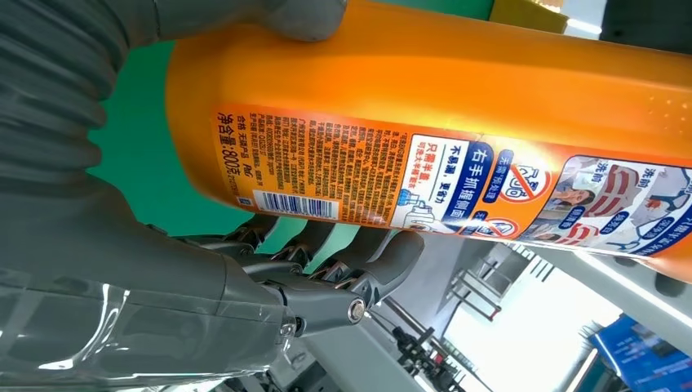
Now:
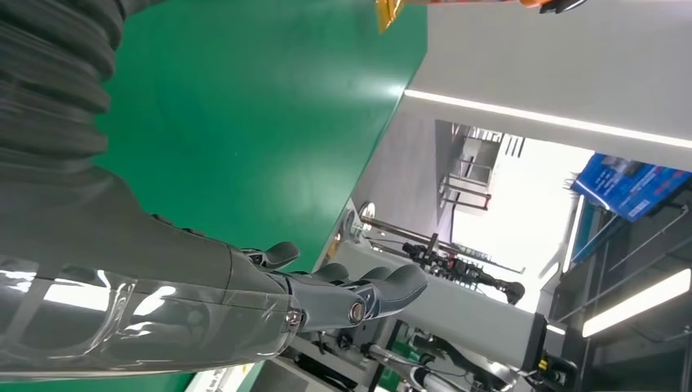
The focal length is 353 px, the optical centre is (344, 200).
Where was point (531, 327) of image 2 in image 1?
out of view
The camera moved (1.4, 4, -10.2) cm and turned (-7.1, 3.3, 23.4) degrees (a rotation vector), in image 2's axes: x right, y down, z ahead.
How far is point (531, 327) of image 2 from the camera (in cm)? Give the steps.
In image 1: out of view, so can't triangulate
Depth by eye ≈ 129.7 cm
